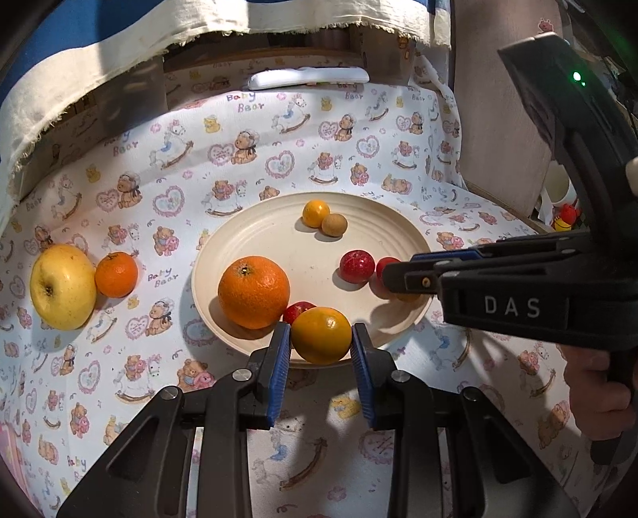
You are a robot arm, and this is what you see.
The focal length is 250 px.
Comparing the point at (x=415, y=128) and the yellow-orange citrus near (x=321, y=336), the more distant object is the point at (x=415, y=128).
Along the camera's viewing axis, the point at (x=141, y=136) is 161 mm out.
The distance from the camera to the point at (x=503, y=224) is 277 mm.
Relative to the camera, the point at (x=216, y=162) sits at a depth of 223 mm.
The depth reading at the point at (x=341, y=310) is 175 mm.
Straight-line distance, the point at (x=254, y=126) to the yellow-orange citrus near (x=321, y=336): 220 mm.
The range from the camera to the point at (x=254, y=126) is 219 mm.
